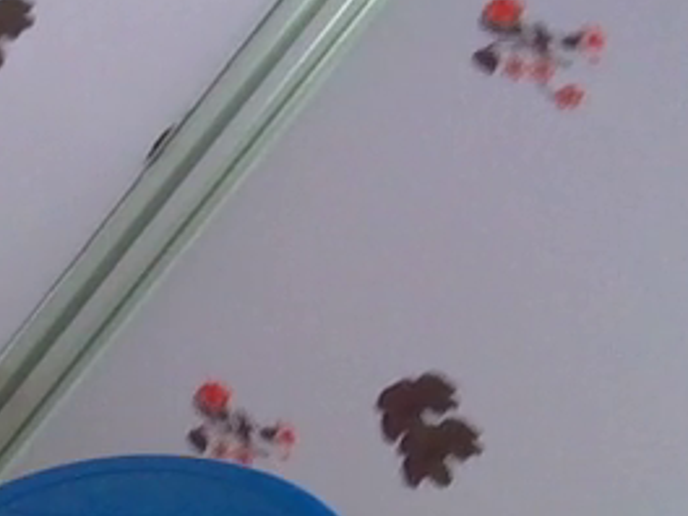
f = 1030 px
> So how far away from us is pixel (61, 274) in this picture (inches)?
21.8 inches.
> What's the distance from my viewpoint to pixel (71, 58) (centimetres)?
45.6 centimetres.
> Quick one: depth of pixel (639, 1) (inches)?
21.1 inches.
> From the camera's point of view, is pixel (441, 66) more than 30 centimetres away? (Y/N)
Y.
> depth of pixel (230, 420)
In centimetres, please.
54.1 centimetres.
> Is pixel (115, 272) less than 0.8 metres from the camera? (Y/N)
Y.
